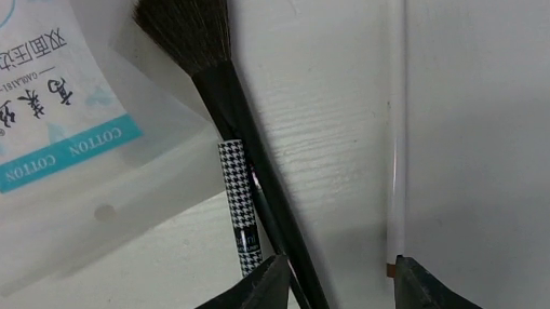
If objects are stored in an array ordered by image column, with index 0 at the left, which gets the last index: the houndstooth-patterned pencil near (238, 196) or the thin white pencil near (397, 121)? The thin white pencil
If the thin white pencil near (397, 121) is struck on the side facing toward the black round brush near (253, 176), which way does it get knocked from the camera's view, left or right? Right
Could a small leftward step, from the camera's view, help line the gripper up with the houndstooth-patterned pencil near (238, 196)? Yes
